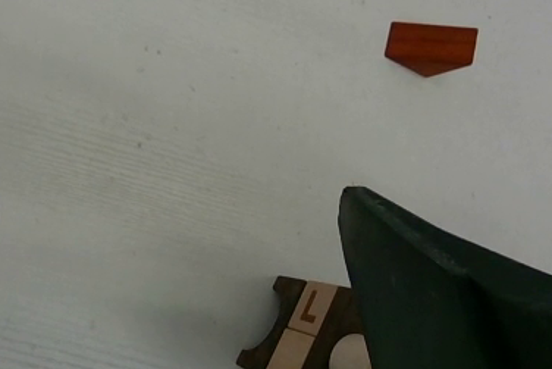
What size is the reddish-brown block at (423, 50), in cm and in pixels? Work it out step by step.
True size ≈ 5.9 cm
Opposite edges: (387, 47), (473, 54)
Size in the image = √((473 − 387)² + (54 − 47)²) = 86 px
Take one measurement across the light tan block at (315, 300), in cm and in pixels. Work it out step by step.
True size ≈ 3.0 cm
Opposite edges: (301, 332), (324, 282)
Size in the image = √((324 − 301)² + (332 − 282)²) = 55 px
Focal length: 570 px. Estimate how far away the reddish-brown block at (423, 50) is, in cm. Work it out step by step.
Distance from the camera = focal length × true size ÷ size in the image = 570 × 5.9 ÷ 86 = 39.1 cm
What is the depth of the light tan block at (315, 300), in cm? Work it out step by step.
Distance from the camera = focal length × true size ÷ size in the image = 570 × 3.0 ÷ 55 = 31.1 cm
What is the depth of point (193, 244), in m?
0.342
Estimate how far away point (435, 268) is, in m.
0.093
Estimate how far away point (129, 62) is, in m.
0.342
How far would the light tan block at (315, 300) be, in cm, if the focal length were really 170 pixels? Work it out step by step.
Distance from the camera = focal length × true size ÷ size in the image = 170 × 3.0 ÷ 55 = 9.3 cm
